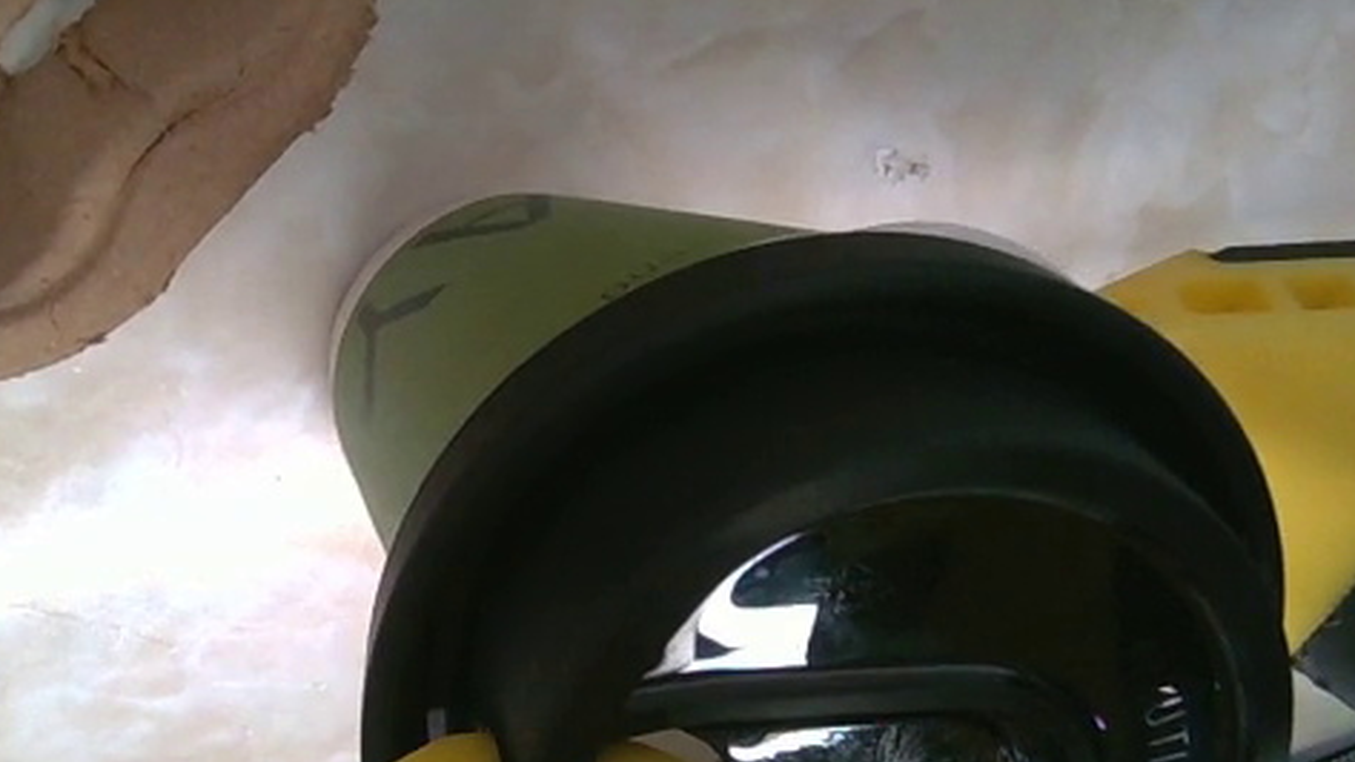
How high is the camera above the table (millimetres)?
It's 195 mm up.
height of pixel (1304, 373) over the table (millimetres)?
It's 107 mm up.
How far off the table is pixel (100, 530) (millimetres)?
Its height is 0 mm.
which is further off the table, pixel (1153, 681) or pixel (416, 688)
It's pixel (1153, 681).
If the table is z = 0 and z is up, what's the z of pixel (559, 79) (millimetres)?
Its height is 0 mm.
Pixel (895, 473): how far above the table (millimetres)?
It's 135 mm up.
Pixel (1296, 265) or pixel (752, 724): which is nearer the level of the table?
It's pixel (1296, 265).
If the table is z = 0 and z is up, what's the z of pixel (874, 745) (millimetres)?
Its height is 131 mm.
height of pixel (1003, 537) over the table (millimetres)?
Its height is 134 mm.
